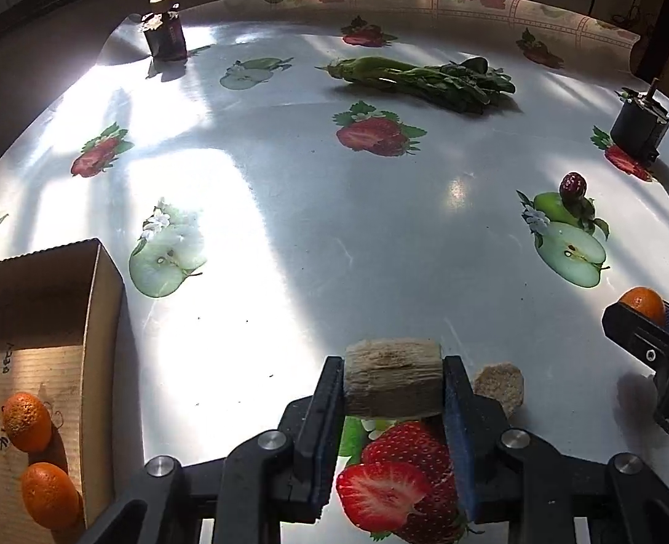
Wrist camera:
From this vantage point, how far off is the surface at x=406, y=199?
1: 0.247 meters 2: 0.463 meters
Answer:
1
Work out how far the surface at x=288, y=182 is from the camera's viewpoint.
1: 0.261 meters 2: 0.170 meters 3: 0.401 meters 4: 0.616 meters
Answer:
1
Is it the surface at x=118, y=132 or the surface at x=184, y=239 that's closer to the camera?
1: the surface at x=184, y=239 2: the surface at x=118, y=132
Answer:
1
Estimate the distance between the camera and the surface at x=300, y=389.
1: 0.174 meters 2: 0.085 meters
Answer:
1
